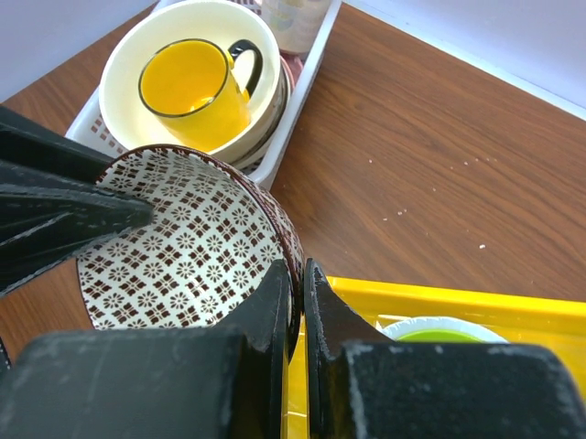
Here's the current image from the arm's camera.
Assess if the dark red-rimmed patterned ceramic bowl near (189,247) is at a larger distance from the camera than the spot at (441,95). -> nope
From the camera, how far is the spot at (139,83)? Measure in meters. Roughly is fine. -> 0.33 m
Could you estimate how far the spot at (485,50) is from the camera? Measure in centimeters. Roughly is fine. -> 51 cm
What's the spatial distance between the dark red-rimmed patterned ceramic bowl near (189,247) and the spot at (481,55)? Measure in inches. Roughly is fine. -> 21 in
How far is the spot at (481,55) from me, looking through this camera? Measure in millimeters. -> 519 mm
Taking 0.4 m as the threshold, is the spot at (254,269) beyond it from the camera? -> nope
